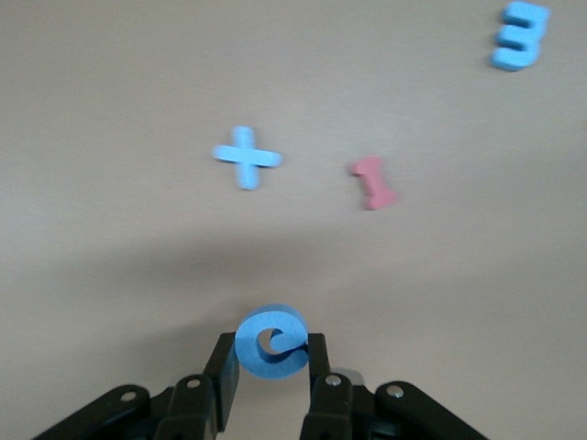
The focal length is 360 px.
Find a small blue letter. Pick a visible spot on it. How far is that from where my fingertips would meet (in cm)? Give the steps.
Where the fingertips would meet: at (272, 350), depth ≈ 16.4 cm
Small blue letter: at (271, 344), depth ≈ 15.2 cm
Ahead = object depth - fingertip depth = 15.2 - 16.4 = -1.2 cm
Right of the fingertips ≈ 0.1 cm
Down from the fingertips ≈ -0.7 cm
Total distance = √(ahead² + right² + down²) = √((-1.2)² + 0.1² + (-0.7)²) = 1.4 cm
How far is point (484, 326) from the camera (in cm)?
22.4
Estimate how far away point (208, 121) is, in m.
0.212
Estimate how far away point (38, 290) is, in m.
0.217
